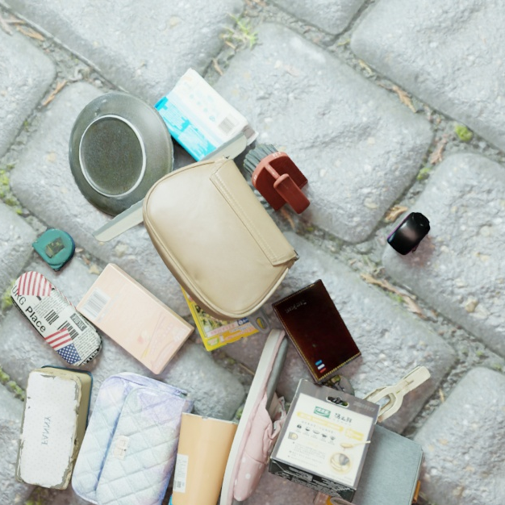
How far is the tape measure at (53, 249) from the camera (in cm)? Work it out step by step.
Edges: (42, 233), (69, 261)
Real span across the line of sight ≈ 5.7 cm
Span in the image = √((69 - 42)² + (261 - 233)²) = 39 px
Focal length ≈ 740 px
Distance = focal length · real span / span in the image = 740 · 5.7 / 39 = 108.2 cm
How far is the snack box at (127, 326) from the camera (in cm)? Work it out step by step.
Edges: (92, 284), (176, 352)
Real span across the line of sight ≈ 15.7 cm
Span in the image = √((176 - 92)² + (352 - 284)²) = 108 px
Distance = focal length · real span / span in the image = 740 · 15.7 / 108 = 107.6 cm
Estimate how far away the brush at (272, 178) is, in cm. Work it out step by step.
Edges: (251, 148), (305, 210)
Real span across the line of sight ≈ 10.8 cm
Span in the image = √((305 - 251)² + (210 - 148)²) = 82 px
Distance = focal length · real span / span in the image = 740 · 10.8 / 82 = 97.5 cm
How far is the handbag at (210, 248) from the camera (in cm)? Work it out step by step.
Edges: (171, 172), (263, 305)
Real span across the line of sight ≈ 20.7 cm
Span in the image = √((263 - 171)² + (305 - 172)²) = 162 px
Distance = focal length · real span / span in the image = 740 · 20.7 / 162 = 94.6 cm
